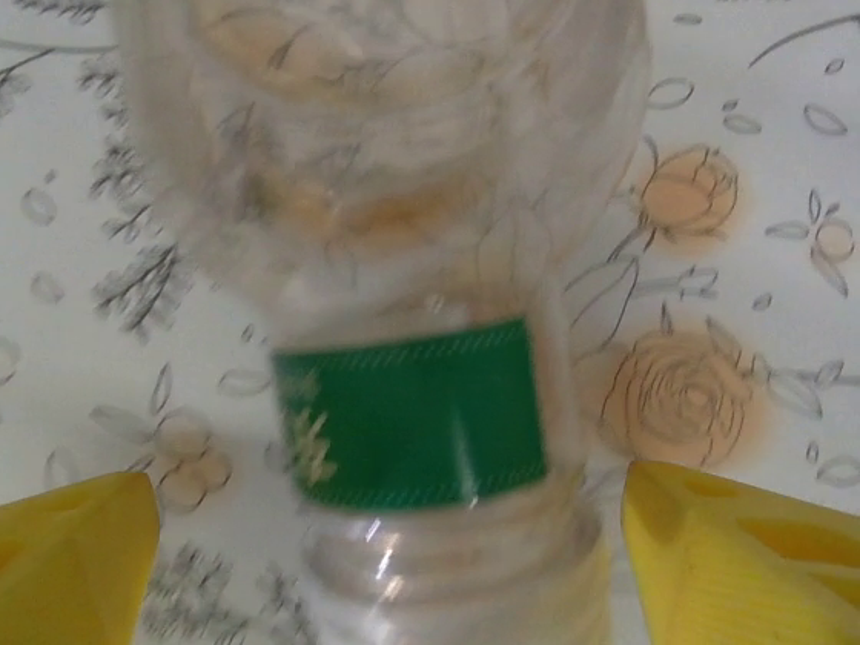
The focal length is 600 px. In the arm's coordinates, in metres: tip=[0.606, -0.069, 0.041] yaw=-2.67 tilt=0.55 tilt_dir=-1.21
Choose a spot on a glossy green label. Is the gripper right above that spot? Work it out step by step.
Glossy green label: at (410, 423)
Where the gripper would land: (385, 496)
Gap right in the picture ≈ 0.001 m
Gap up in the picture ≈ 0.016 m
Picture right, in the arm's axes = (cos(yaw), sin(yaw)) = (cos(-2.67), sin(-2.67)) = (-0.891, -0.454)
Picture up, in the arm's axes = (-sin(yaw), cos(yaw)) = (0.454, -0.891)
Move = gap right × picture right + gap up × picture up = 0.001 × (-0.891, -0.454) + 0.016 × (0.454, -0.891) = (0.006, -0.015) m
Target = tip + move = (0.606, -0.069) + (0.006, -0.015) = (0.612, -0.084) m
Distance to move = √(0.006² + (-0.015)²) = 0.016 m
Lined up (within 0.02 m)? 0.016 < 0.02, so yes
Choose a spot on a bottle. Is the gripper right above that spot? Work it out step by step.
Bottle: at (387, 100)
Where the gripper would land: (385, 496)
Gap right in the picture ≈ 0.003 m
Gap up in the picture ≈ 0.068 m
Picture right, in the arm's axes = (cos(yaw), sin(yaw)) = (cos(-2.67), sin(-2.67)) = (-0.891, -0.454)
Picture up, in the arm's axes = (-sin(yaw), cos(yaw)) = (0.454, -0.891)
Move = gap right × picture right + gap up × picture up = 0.003 × (-0.891, -0.454) + 0.068 × (0.454, -0.891) = (0.028, -0.062) m
Target = tip + move = (0.606, -0.069) + (0.028, -0.062) = (0.634, -0.131) m
Distance to move = √(0.028² + (-0.062)²) = 0.068 m
Lined up (within 0.02 m)? 0.068 ≥ 0.02, so no
